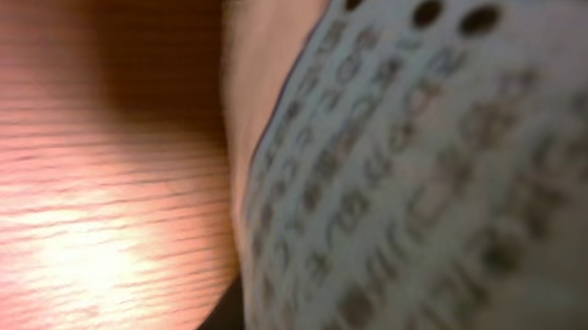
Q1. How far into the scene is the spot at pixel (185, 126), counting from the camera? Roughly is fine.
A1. 118mm

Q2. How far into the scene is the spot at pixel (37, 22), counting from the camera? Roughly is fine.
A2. 91mm

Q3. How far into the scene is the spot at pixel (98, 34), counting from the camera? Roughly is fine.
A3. 98mm

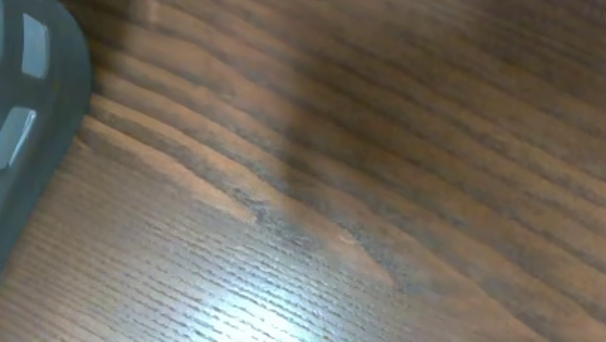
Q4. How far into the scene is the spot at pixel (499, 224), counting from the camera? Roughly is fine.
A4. 185mm

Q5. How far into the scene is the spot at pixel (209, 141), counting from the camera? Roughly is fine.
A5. 202mm

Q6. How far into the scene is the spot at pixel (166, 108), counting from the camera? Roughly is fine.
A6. 205mm

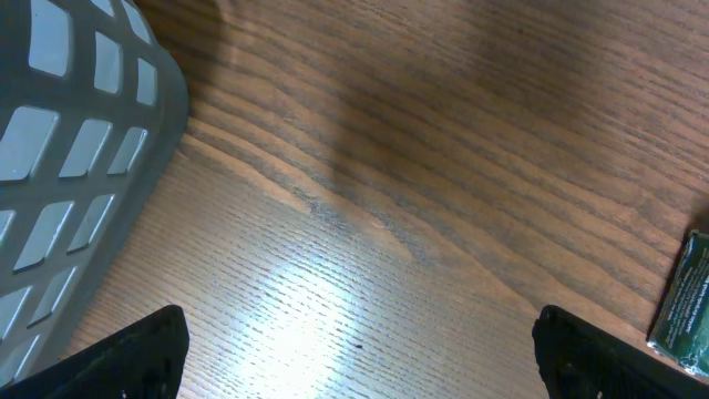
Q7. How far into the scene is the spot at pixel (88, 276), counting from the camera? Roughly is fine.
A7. 189mm

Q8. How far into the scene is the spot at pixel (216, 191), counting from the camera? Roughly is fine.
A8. 203mm

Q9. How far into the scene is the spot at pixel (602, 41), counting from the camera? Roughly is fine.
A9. 179mm

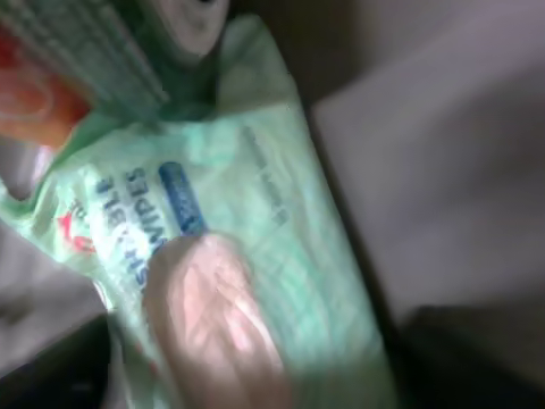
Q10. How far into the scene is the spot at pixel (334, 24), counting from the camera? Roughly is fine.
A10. 92mm

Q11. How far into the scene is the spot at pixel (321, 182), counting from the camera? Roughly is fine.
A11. 86mm

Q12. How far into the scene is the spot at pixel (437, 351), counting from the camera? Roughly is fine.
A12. 77mm

